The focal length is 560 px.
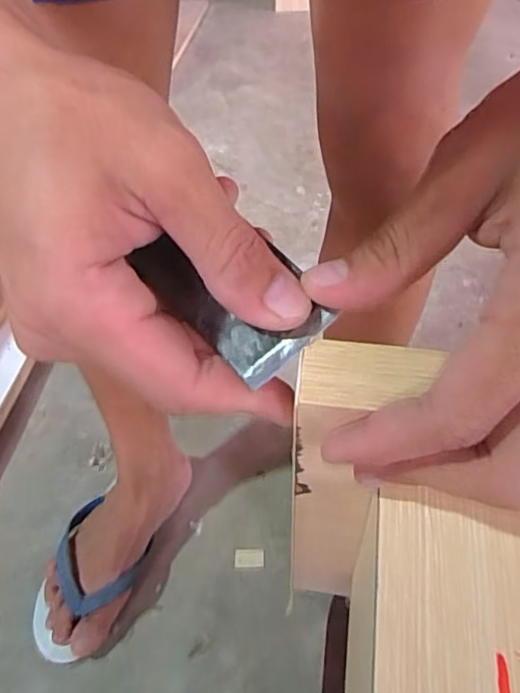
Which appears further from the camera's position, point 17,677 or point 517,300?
point 17,677

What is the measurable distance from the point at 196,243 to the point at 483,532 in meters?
0.13

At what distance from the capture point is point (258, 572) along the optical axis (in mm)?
658

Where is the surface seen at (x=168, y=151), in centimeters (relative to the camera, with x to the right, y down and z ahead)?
(-2.6, -5.5, 15.8)

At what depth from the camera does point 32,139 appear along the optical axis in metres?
0.15

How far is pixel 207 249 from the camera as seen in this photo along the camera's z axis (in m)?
0.17

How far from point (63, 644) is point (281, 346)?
22.14 inches

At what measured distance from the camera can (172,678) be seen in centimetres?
58.7

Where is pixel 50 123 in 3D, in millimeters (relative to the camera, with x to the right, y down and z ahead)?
(-58, -62, 154)

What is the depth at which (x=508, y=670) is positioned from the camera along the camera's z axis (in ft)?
0.53

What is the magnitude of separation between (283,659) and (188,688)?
4.06 inches

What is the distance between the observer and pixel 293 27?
237.4 centimetres

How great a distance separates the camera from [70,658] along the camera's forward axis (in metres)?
0.59

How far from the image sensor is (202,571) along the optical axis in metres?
0.66

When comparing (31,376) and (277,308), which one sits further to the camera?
(31,376)

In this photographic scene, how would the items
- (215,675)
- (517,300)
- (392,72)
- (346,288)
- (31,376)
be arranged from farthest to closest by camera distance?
(31,376) > (215,675) > (392,72) > (346,288) > (517,300)

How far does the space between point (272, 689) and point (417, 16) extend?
0.61m

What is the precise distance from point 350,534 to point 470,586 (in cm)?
7.9

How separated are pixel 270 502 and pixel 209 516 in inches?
3.15

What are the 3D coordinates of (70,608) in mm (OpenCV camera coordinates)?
(-205, 282, 601)

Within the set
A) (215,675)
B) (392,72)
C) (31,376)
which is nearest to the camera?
(392,72)

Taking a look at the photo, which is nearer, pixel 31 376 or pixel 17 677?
pixel 17 677

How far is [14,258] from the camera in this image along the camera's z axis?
0.15 m
